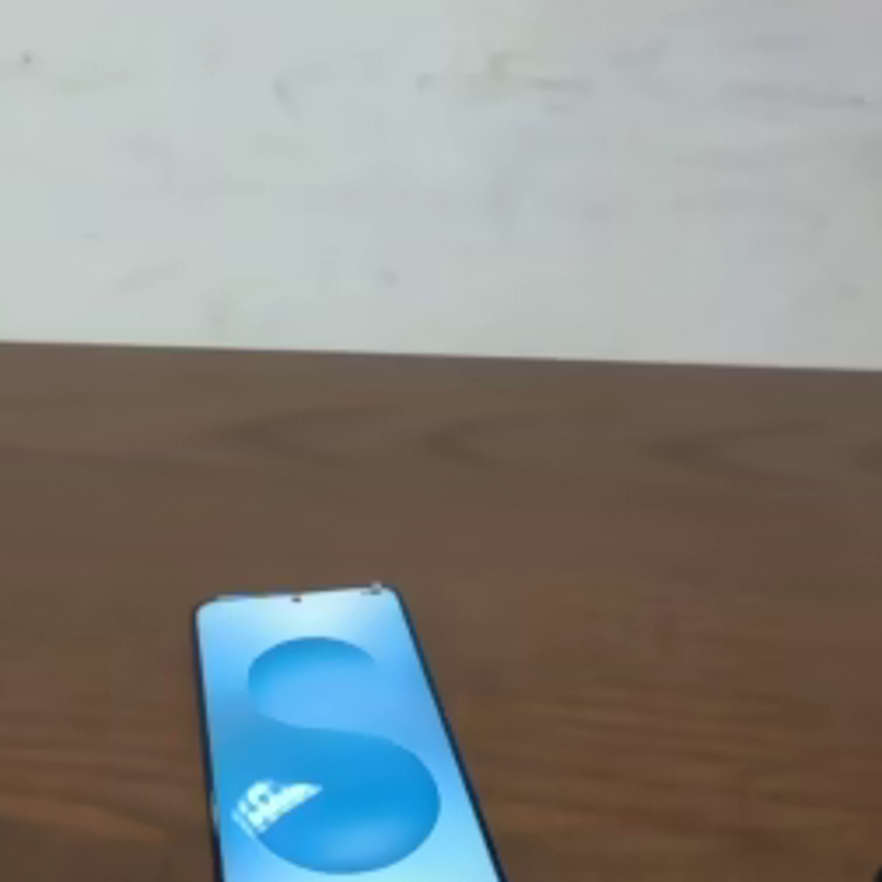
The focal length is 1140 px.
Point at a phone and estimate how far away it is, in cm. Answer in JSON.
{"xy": [358, 873], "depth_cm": 30.0}
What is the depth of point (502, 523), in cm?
47.0
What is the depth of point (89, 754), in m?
0.348
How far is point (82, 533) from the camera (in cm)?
45.3
